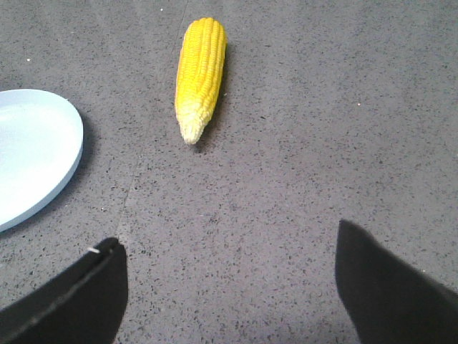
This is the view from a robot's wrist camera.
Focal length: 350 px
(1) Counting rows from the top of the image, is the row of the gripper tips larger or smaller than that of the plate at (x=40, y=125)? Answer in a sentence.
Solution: The row number is larger for the gripper tips.
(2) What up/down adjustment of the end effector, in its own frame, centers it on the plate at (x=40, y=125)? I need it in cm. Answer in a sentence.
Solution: Shift 2.6 cm down.
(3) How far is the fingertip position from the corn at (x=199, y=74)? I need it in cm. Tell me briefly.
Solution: Close to 28.2 cm.
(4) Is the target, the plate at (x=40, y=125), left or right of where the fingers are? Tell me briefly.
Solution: Left!
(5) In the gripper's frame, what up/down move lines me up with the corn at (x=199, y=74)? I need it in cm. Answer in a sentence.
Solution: Move the gripper 2.8 cm up.
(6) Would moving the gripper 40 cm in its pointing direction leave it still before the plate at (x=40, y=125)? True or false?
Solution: false
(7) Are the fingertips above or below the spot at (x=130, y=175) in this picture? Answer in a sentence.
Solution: In the picture, the fingertips are below the spot at (x=130, y=175).
